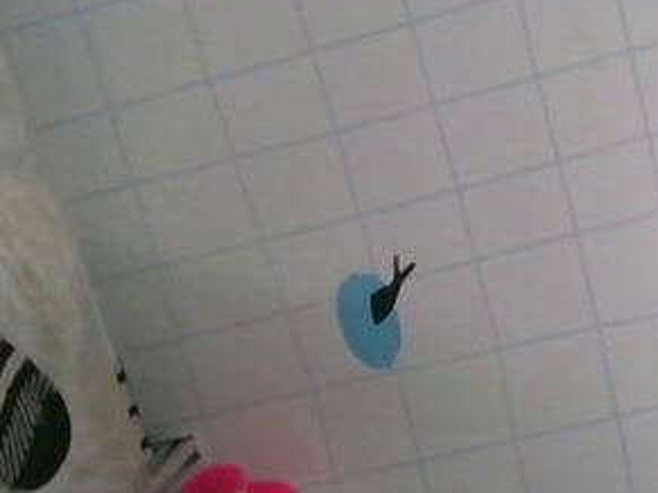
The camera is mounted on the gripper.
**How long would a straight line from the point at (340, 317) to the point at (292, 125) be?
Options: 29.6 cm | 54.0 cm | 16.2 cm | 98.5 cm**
16.2 cm

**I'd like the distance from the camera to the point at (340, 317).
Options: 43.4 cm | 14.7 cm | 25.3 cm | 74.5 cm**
74.5 cm

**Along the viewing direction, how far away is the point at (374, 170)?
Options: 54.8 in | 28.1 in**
28.1 in

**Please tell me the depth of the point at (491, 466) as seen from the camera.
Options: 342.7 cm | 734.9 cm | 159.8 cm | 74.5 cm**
74.5 cm

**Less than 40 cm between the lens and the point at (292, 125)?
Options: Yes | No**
No

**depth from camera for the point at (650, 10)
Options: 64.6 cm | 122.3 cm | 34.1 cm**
64.6 cm

